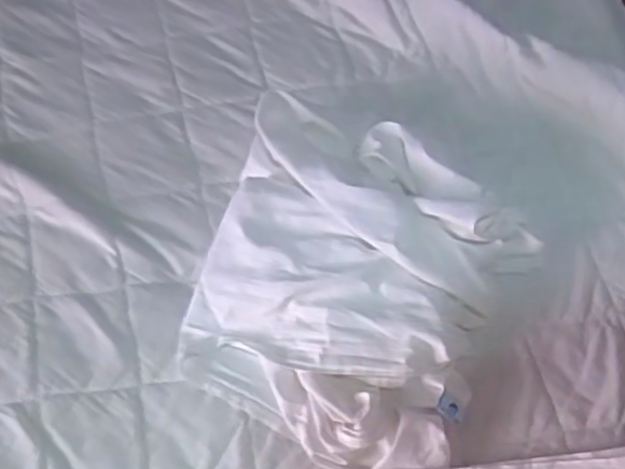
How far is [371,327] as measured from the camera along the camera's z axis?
62.2 centimetres

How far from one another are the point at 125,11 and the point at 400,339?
0.554 m

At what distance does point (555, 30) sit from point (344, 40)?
23.9 cm

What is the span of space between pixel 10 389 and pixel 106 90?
0.360 m

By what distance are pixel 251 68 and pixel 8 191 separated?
0.300 meters

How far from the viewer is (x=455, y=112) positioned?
0.781 meters

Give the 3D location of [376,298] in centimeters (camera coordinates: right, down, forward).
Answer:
(6.2, 6.1, 64.0)

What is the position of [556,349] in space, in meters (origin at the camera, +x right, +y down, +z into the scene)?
(0.236, 0.112, 0.638)

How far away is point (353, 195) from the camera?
65.1cm

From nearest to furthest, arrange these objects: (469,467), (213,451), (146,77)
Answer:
(469,467) → (213,451) → (146,77)

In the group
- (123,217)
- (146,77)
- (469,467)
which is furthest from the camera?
(146,77)

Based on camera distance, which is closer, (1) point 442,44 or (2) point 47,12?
(1) point 442,44

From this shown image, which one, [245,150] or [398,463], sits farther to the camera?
[245,150]

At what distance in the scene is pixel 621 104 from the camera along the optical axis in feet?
2.342

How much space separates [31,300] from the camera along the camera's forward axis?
0.727 meters

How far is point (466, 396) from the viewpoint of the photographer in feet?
2.015

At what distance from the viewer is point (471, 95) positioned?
78.1 centimetres

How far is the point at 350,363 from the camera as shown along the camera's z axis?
0.623 metres

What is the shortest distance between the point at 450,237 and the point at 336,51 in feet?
0.992

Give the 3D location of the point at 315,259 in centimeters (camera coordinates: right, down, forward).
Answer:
(0.5, 2.6, 65.2)

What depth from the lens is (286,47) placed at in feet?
2.785

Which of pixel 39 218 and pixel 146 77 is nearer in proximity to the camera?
pixel 39 218

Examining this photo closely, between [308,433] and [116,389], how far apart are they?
0.638ft
